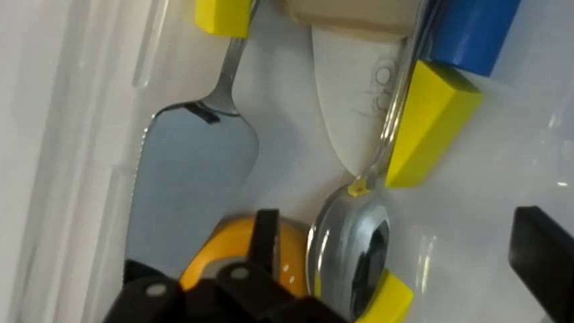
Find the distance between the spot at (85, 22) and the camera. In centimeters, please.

The spot at (85, 22) sits about 20.2cm away.

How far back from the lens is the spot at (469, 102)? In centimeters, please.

About 24.7cm.

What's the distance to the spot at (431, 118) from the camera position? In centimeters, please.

Maybe 24.1cm.

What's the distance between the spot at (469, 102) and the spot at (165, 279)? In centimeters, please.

Best guess: 18.9cm.

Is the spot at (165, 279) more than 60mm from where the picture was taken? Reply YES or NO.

YES

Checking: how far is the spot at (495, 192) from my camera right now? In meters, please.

Maybe 0.312m.

